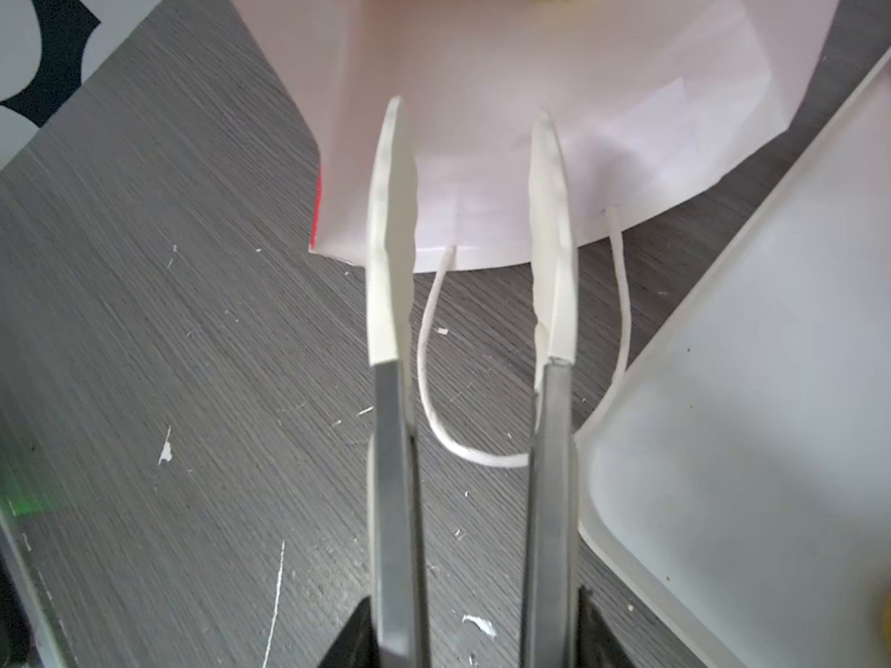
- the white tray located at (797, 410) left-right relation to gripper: Right.
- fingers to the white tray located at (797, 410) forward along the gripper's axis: 0.098 meters.
